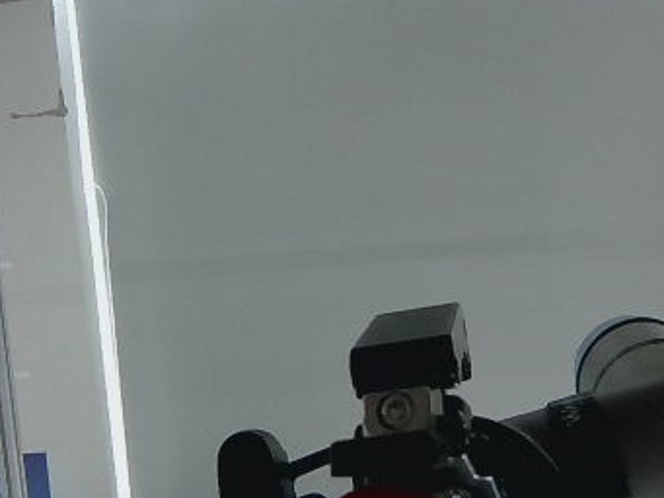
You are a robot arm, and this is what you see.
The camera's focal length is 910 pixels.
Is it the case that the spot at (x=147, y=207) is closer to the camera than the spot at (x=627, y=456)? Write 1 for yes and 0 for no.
0
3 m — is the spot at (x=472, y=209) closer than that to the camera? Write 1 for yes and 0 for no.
1
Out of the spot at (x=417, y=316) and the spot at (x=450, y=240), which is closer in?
That would be the spot at (x=417, y=316).
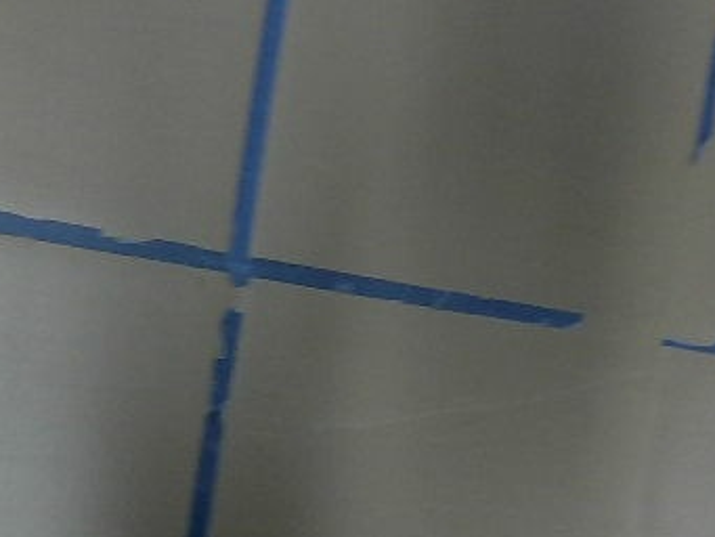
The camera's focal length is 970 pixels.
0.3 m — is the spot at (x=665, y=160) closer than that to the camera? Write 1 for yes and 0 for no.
0
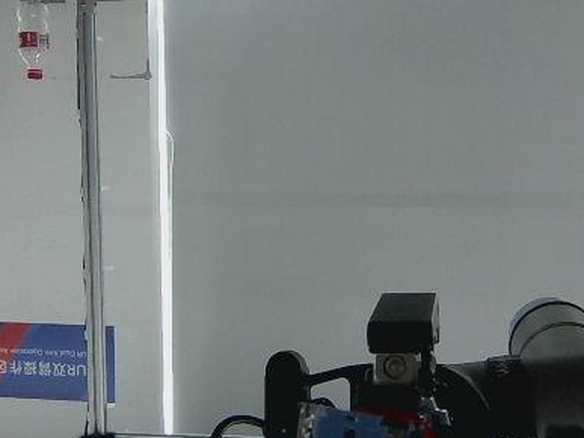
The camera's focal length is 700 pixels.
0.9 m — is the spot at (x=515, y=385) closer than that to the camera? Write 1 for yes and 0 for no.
1
